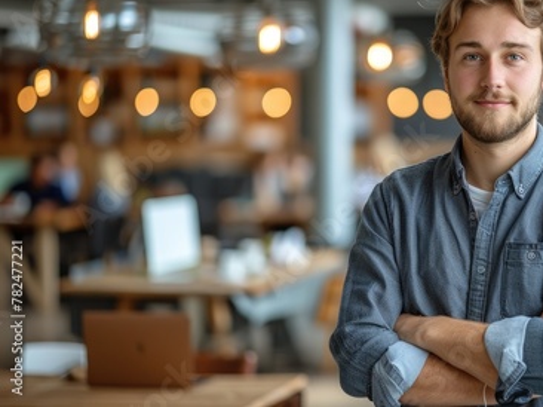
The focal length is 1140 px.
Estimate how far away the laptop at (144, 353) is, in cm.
383.8
